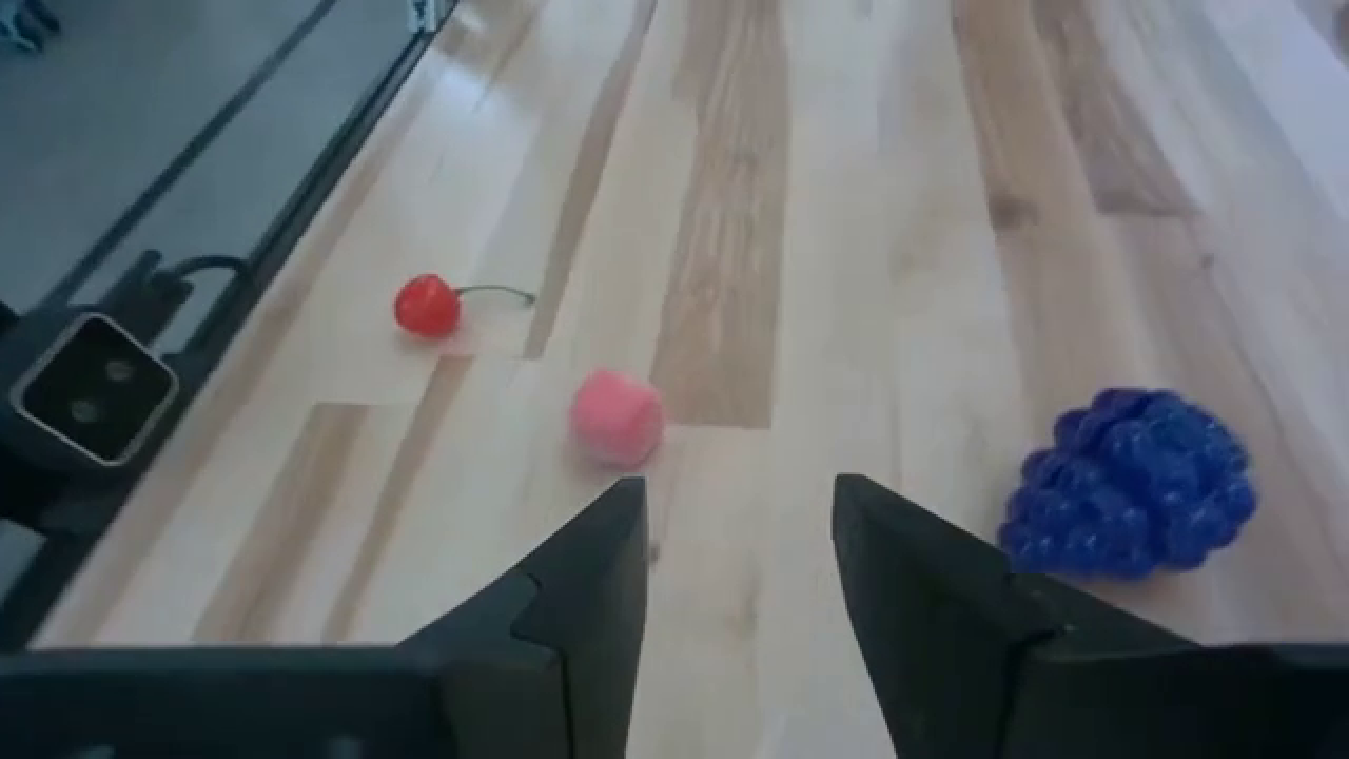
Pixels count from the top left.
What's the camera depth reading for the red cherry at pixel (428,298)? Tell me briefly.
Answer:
270 mm.
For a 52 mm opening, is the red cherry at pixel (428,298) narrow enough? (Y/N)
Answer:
Y
